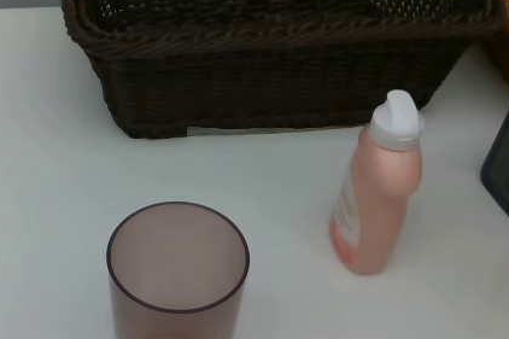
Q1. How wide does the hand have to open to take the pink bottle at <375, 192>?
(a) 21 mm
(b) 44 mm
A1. (b) 44 mm

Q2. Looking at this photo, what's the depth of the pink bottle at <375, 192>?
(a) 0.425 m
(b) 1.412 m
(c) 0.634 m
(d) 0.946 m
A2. (a) 0.425 m

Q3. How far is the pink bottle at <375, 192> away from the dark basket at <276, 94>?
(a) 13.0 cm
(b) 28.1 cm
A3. (a) 13.0 cm

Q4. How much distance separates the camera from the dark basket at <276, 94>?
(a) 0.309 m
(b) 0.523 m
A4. (b) 0.523 m

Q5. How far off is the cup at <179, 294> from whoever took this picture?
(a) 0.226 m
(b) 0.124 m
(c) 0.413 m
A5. (c) 0.413 m

